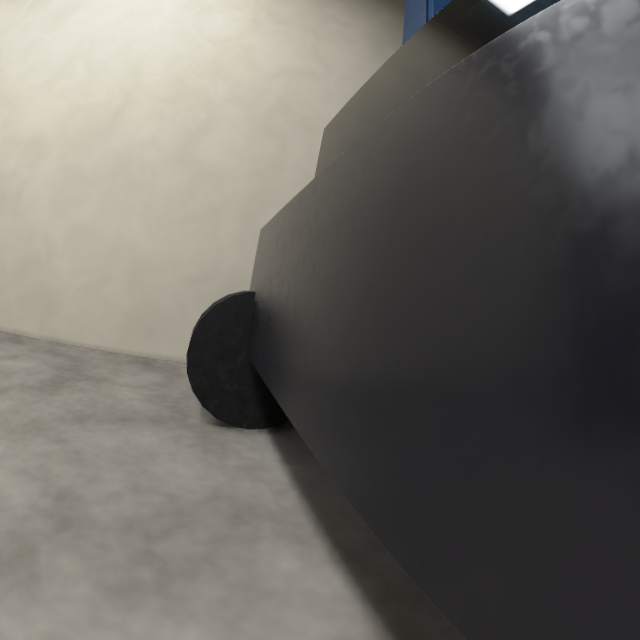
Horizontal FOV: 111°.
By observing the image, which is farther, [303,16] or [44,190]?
[303,16]

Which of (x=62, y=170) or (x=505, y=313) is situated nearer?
(x=505, y=313)

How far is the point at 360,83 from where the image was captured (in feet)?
7.437

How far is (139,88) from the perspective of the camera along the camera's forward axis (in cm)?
170.8

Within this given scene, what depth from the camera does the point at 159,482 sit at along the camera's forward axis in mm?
721

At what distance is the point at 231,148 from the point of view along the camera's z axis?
200.8 cm

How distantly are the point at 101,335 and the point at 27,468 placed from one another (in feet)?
4.921

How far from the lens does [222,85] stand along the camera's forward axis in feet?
6.281

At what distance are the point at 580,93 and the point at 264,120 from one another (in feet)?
7.837

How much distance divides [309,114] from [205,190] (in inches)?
38.92

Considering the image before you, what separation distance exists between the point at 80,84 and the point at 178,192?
1294mm

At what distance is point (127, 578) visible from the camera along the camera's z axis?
382mm

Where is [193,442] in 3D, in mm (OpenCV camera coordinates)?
(-427, 413, 1003)

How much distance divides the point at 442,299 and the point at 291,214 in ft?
2.141

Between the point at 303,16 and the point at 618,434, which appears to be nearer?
the point at 618,434

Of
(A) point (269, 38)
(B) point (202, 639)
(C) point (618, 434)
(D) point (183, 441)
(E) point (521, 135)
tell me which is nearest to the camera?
(C) point (618, 434)

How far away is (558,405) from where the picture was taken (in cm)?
14.7

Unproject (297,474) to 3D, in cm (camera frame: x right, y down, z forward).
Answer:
(-6.9, 47.6, 93.9)

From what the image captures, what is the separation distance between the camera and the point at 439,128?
0.919ft

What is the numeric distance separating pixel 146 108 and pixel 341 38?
1775mm

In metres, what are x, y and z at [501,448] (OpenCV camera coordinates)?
(0.117, 0.083, 0.179)

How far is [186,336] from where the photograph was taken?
2047 millimetres

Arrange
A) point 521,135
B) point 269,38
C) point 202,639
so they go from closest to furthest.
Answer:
point 521,135
point 202,639
point 269,38
